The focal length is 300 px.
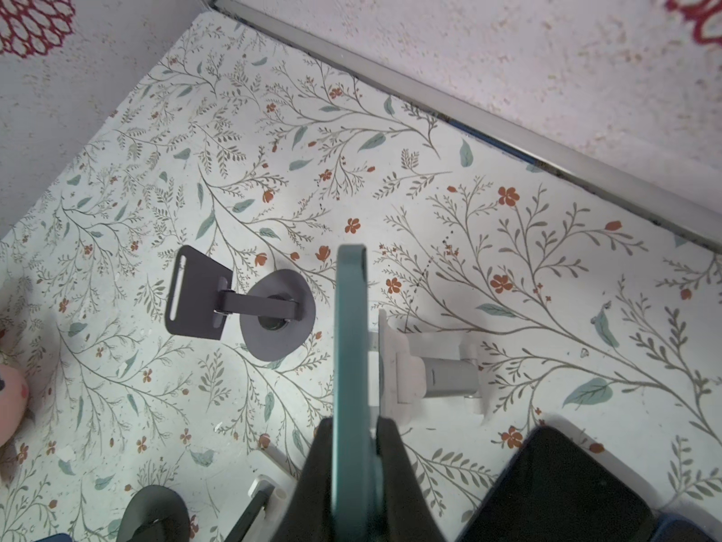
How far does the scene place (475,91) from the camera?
0.316 meters

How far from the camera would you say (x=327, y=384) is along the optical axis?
0.886ft

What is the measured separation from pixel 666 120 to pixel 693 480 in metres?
0.226

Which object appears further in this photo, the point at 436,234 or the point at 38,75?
the point at 38,75

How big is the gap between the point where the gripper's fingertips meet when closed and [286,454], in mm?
205

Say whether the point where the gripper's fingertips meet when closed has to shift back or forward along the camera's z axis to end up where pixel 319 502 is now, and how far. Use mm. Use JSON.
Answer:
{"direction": "back", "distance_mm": 32}

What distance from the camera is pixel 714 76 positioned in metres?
0.186

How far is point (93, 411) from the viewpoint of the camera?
339mm

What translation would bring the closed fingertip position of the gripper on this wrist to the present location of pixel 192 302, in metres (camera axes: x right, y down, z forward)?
(-0.119, -0.027, 0.121)

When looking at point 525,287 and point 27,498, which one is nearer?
point 525,287

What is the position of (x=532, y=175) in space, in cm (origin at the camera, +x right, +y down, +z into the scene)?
(15.2, -8.0, 26.8)

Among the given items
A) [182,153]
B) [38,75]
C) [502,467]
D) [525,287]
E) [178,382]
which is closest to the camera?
[502,467]

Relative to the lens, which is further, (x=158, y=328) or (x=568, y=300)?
(x=158, y=328)

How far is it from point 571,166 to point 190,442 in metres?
0.425

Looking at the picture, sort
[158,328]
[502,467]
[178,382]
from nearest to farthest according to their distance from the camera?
[502,467] < [178,382] < [158,328]

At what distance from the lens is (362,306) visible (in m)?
0.070

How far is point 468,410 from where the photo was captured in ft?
0.751

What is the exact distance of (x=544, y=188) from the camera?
0.262 meters

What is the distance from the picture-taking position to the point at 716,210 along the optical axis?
0.235 meters

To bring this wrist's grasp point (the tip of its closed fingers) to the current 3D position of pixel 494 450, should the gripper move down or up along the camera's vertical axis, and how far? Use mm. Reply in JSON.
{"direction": "down", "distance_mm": 72}

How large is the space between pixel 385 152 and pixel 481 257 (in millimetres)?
145

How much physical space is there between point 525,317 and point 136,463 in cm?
38.7

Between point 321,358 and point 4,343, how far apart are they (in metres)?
0.482

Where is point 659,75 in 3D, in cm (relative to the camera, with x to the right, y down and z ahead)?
(20.3, -12.5, 20.4)

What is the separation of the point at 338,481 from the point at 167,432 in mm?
326

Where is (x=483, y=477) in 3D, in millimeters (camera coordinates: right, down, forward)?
(87, 136, 219)

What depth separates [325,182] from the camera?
33.4cm
